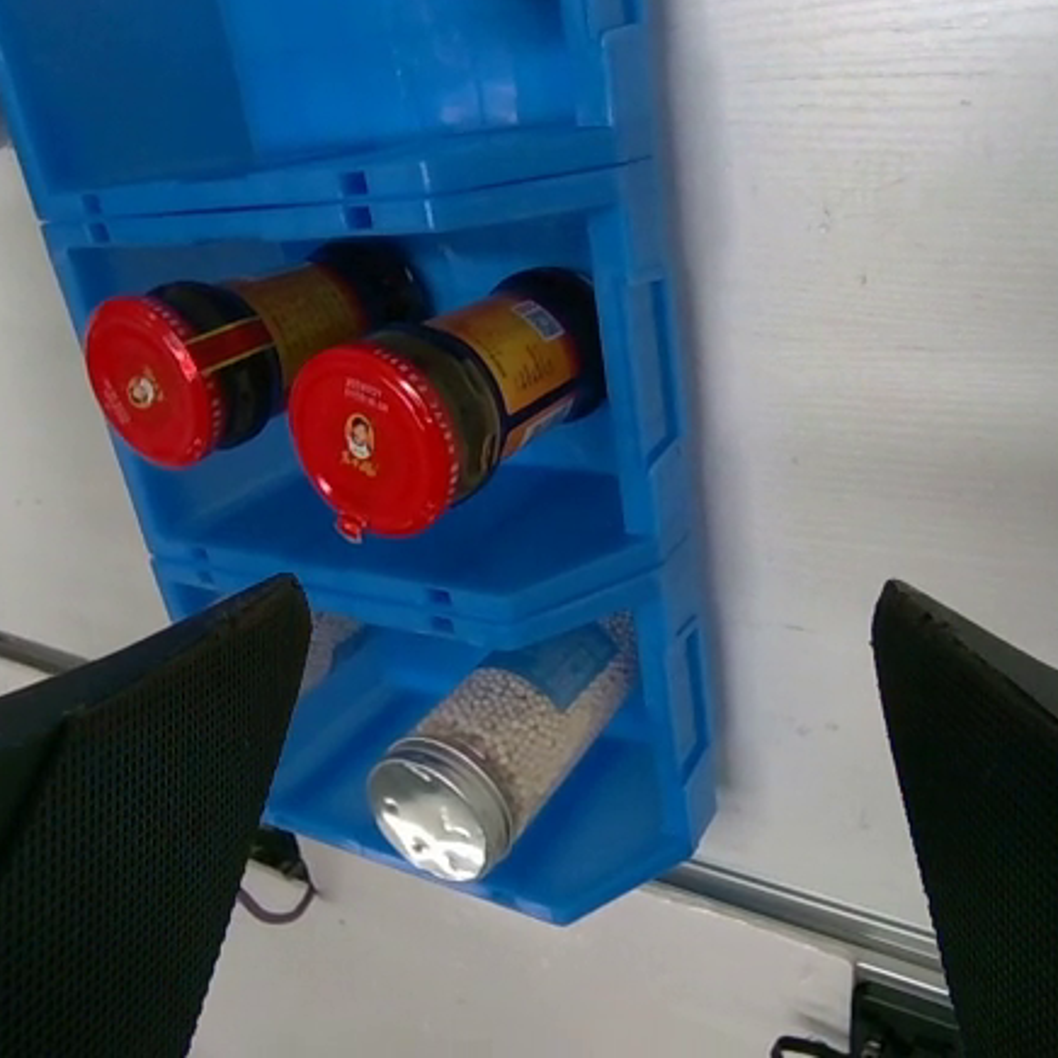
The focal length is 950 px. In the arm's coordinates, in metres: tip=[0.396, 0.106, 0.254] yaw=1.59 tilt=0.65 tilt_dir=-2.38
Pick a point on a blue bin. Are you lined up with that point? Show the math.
Blue bin: pixel (183, 64)
Spot straight below the gripper: (921, 295)
Offset right in the image ≈ -0.324 m
Offset up in the image ≈ 0.075 m
Image right, in the arm's axes = (cos(yaw), sin(yaw)) = (cos(1.59), sin(1.59)) = (-0.019, 1.000)
Image up, in the arm's axes = (-sin(yaw), cos(yaw)) = (-1.000, -0.019)
Move = offset right · image right + offset up · image up = -0.324 · (-0.019, 1.000) + 0.075 · (-1.000, -0.019) = (-0.069, -0.325) m
Goal = tip + move = (0.396, 0.106) + (-0.069, -0.325) = (0.327, -0.219) m
Length of the move = √((-0.069)² + (-0.325)²) = 0.332 m
Lined up (within 0.02 m)? 0.332 ≥ 0.02, so no
